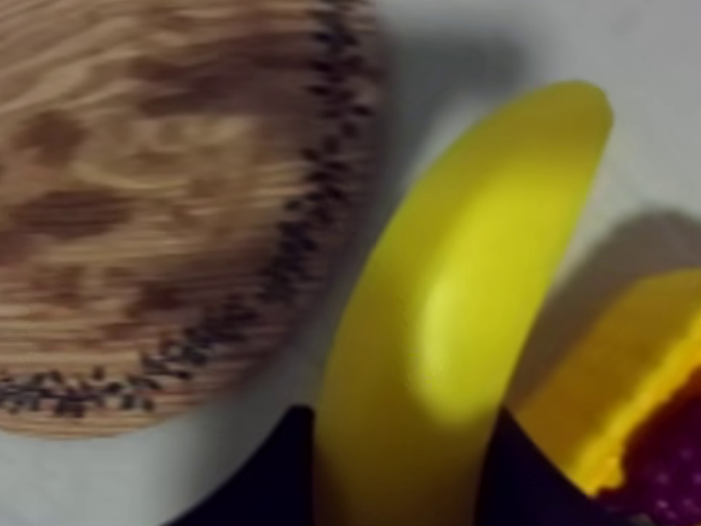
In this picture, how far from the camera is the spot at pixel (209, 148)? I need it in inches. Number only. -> 10.9
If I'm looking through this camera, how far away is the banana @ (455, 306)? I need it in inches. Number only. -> 3.8
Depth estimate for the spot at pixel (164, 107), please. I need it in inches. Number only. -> 10.8
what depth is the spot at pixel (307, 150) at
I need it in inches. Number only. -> 10.8
